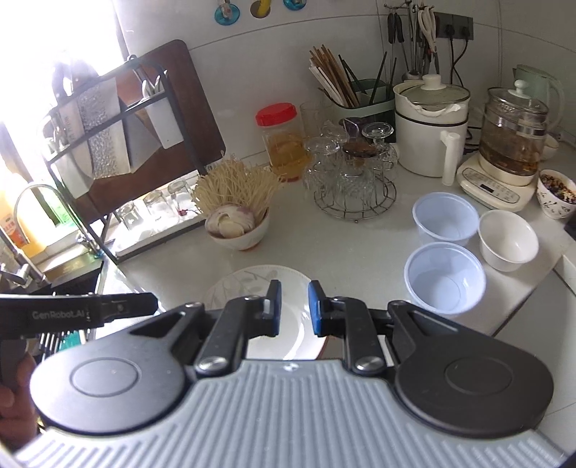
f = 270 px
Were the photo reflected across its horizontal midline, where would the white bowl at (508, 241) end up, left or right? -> right
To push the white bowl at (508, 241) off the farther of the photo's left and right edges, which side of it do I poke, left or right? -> right
